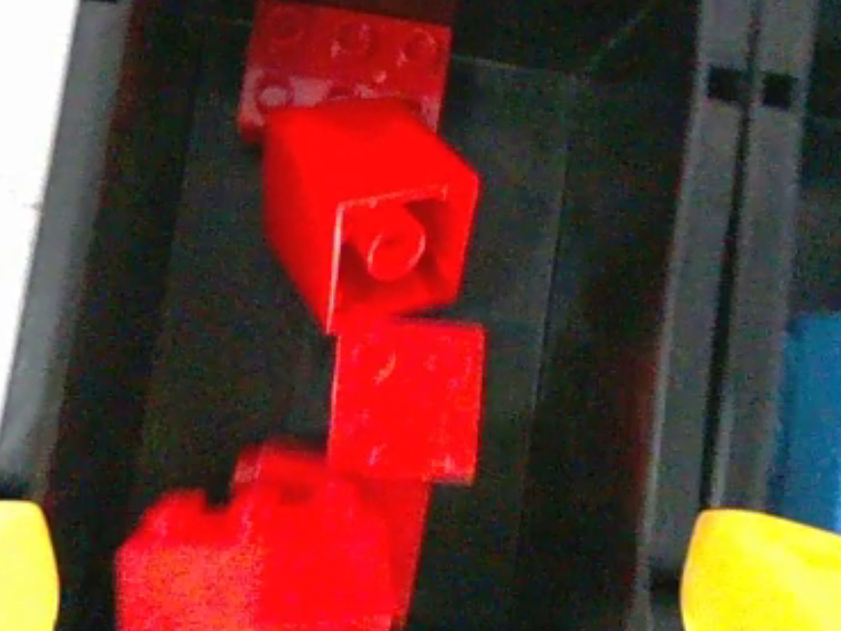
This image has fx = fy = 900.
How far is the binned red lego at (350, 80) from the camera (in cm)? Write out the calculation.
Actual size: about 4.7 cm
Edges: (247, 66), (441, 94)
Size in the image = sqrt((441 - 247)^2 + (94 - 66)^2) = 196 px
Distance from the camera = focal length * actual size / size in the image = 900 * 4.7 / 196 = 21.6 cm
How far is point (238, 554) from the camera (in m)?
0.162
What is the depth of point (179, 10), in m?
0.193
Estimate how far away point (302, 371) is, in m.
0.226
